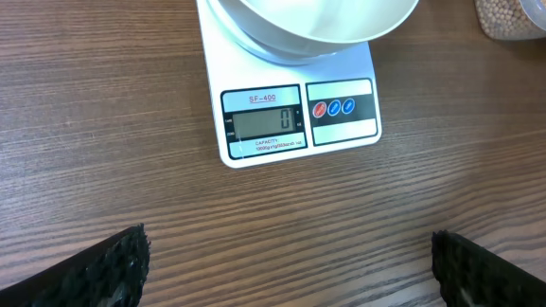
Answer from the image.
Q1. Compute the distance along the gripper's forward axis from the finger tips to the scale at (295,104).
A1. 177 mm

